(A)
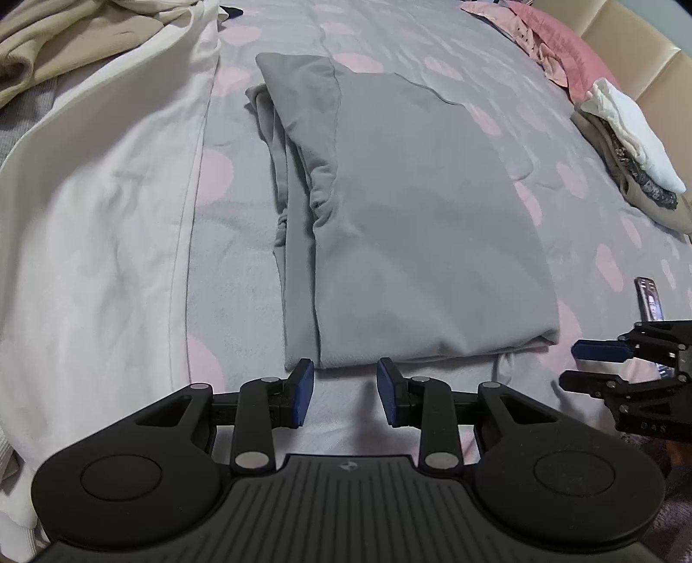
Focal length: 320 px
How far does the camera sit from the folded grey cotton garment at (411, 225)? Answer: The depth is 219mm.
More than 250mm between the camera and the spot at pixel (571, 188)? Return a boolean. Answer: True
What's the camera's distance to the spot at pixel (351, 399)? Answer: I'd estimate 182mm.
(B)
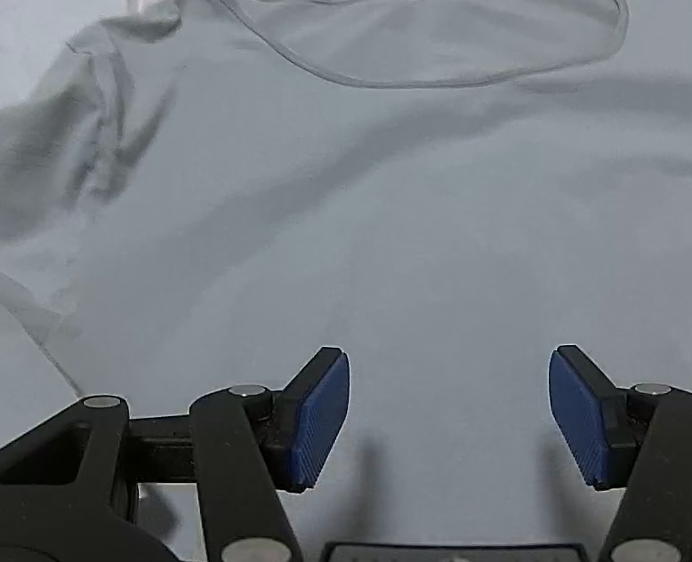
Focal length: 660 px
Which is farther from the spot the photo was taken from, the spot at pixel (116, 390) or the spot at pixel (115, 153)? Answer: I'd go with the spot at pixel (115, 153).
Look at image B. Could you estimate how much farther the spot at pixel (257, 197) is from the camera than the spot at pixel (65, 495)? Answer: About 189mm further away.
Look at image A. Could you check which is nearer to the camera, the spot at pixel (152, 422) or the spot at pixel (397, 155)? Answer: Going with the spot at pixel (152, 422).
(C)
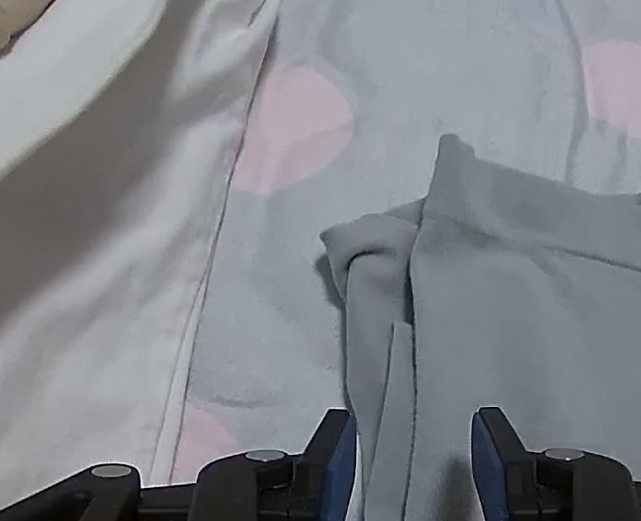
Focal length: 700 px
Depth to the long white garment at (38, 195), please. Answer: Close to 187mm.
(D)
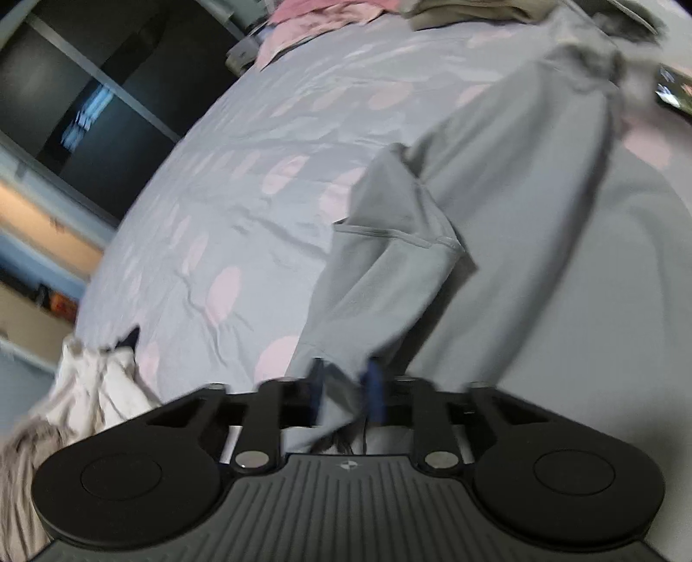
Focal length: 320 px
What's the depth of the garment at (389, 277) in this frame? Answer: Depth: 198mm.
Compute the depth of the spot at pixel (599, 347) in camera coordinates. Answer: Approximately 133mm.
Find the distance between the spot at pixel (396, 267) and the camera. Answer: The depth is 200mm.
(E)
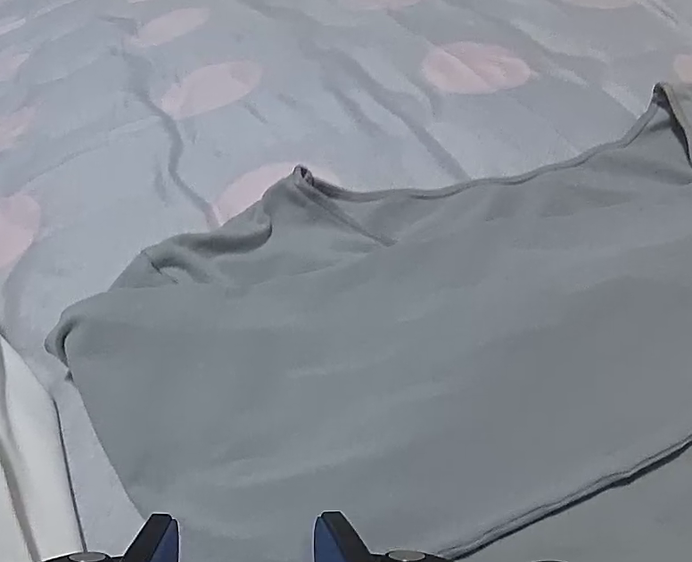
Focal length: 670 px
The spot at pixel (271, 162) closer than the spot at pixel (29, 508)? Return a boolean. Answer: False
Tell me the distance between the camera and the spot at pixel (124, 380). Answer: Its depth is about 253mm.
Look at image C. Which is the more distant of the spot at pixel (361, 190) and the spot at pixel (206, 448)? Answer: The spot at pixel (361, 190) sits farther back.
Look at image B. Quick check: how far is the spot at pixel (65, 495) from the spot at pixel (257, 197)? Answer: Around 198mm.
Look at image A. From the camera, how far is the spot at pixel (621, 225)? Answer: 392mm, roughly.
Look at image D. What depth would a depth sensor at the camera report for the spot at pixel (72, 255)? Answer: Looks like 2551mm.
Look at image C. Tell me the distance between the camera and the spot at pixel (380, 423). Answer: About 202mm from the camera.
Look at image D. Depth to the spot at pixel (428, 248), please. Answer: Its depth is about 196mm.
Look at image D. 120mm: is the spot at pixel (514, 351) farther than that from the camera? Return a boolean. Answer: True
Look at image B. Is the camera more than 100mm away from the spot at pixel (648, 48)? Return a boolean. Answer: True
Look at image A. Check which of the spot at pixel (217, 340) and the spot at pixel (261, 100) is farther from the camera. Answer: The more distant is the spot at pixel (261, 100).
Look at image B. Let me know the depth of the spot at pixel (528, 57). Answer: About 293mm.
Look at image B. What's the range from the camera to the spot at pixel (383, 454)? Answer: Estimated at 220mm.
